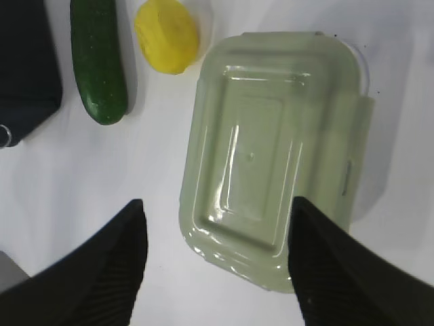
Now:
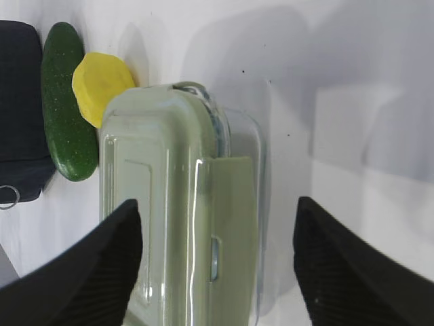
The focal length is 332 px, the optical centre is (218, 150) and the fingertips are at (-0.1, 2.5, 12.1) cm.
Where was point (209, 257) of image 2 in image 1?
[344, 176]
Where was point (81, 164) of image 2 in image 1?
[115, 107]
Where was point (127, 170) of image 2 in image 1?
[245, 104]
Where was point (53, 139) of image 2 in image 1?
[88, 77]
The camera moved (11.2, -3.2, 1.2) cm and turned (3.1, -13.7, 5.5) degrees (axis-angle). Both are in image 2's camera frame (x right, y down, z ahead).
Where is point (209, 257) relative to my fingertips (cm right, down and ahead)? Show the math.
Same point in image 1: (344, 176)
Lens distortion: small
Without the rotation = (344, 176) rotated by (-3.1, 13.7, -5.5) degrees = (450, 181)
Parallax in x = 450 - 209 = 241 px
Pixels from centre = 450 - 218 = 232 px
Depth = (focal length * move right - pixels from centre * move ahead) / parallax = (332 * 11.2 - 232 * 1.2) / 241 = (3718.4 - 278.4) / 241 = 3440 / 241 = 14.3 cm
Right of the camera = (x - centre x) * depth / focal length = (209 - 218) * 14.3 / 332 = -0.4 cm
Down from the camera = (y - centre y) * depth / focal length = (257 - 150) * 14.3 / 332 = 4.6 cm
Offset = (right, down, depth) - fingertips = (-0.4, 4.6, 14.3) - (-0.1, 2.5, 12.1) = (-0.3, 2.1, 2.2) cm
Between the fingers? no
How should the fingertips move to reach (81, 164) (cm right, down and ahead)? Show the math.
Same point in image 1: (115, 107)
Lens distortion: small
Without the rotation = (115, 107) rotated by (-3.1, 13.7, -5.5) degrees = (195, 133)
Parallax in x = 195 - 81 = 114 px
Pixels from centre = 195 - 218 = -23 px
Depth = (focal length * move right - pixels from centre * move ahead) / parallax = (332 * 11.2 - (-23) * 1.2) / 114 = (3718.4 - (-27.6)) / 114 = 3746 / 114 = 32.9 cm
Right of the camera = (x - centre x) * depth / focal length = (81 - 218) * 32.9 / 332 = -13.6 cm
Down from the camera = (y - centre y) * depth / focal length = (164 - 150) * 32.9 / 332 = 1.4 cm
Offset = (right, down, depth) - fingertips = (-13.6, 1.4, 32.9) - (-0.1, 2.5, 12.1) = (-13.5, -1.1, 20.8) cm
Between the fingers? no
